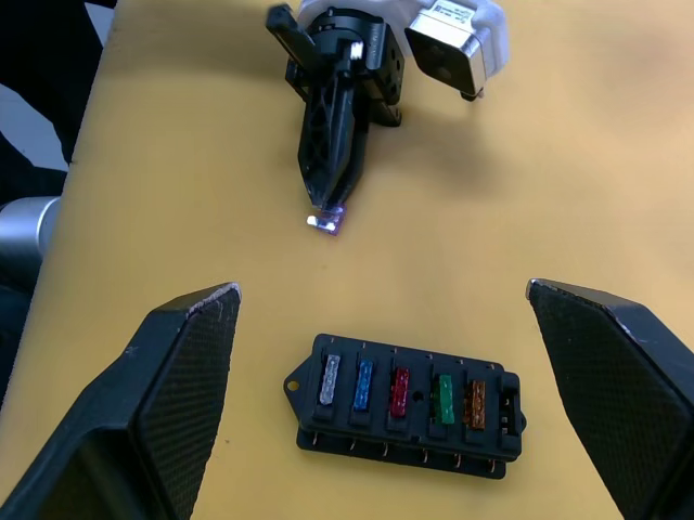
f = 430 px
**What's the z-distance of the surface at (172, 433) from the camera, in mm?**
Roughly 65 mm from the viewpoint.

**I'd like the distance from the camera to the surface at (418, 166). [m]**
It's roughly 0.261 m from the lens.

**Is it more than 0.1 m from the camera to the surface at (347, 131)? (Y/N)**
Y

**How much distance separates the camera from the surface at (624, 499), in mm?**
The camera is 70 mm from the surface at (624, 499).

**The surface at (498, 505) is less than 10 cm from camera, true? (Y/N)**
N

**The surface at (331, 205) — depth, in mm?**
That's 235 mm.

